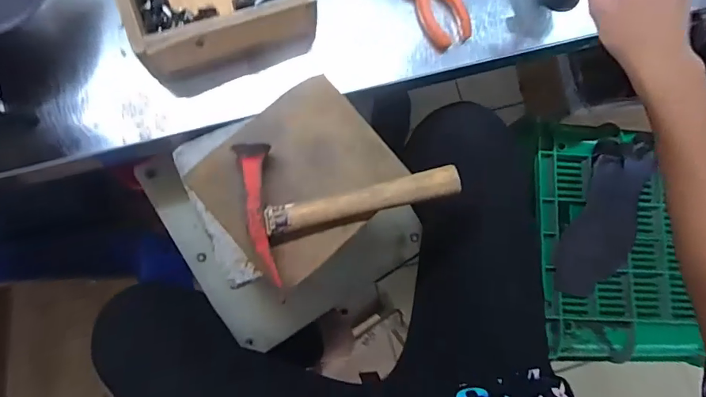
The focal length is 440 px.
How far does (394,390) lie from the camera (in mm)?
554

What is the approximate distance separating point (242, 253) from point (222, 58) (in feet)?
0.660

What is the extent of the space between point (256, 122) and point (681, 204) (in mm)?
396

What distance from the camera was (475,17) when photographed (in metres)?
0.508

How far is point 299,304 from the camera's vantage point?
1.923 feet

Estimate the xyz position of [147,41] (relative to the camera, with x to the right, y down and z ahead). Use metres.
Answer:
(-0.188, -0.144, 0.407)

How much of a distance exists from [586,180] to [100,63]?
70.6 centimetres

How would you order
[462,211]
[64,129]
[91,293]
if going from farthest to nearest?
[91,293], [462,211], [64,129]

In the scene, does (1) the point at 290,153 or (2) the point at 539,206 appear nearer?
(1) the point at 290,153

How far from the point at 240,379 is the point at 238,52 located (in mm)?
375

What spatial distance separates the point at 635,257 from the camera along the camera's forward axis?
2.329 feet

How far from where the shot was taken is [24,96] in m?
0.482

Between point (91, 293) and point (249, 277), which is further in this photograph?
point (91, 293)

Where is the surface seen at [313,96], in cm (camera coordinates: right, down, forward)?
(-3.9, -10.0, 43.7)

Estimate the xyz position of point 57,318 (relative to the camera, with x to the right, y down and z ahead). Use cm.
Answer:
(-40.9, 16.6, 61.6)

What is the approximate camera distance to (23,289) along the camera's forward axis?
555 millimetres

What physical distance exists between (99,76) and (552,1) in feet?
1.687

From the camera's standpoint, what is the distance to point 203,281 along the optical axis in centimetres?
55.9

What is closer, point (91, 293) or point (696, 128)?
point (696, 128)

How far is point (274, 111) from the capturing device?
17.10 inches

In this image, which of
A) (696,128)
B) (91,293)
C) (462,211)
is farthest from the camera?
(91,293)

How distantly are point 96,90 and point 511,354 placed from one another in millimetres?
546

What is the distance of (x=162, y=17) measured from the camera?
1.471 feet
